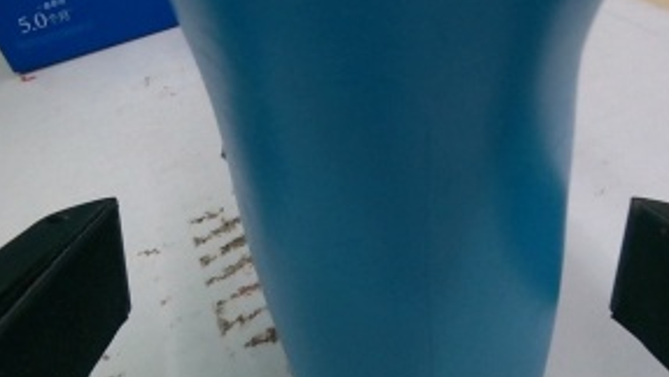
Input: Check if point (560, 338) is closer to camera than point (50, 43).
Output: Yes.
Input: What's the depth to point (33, 73)? Give it in mm.
Output: About 334mm.
Input: Determine whether point (136, 254) is positioned at a distance of less than 300mm from the camera.
Output: Yes.
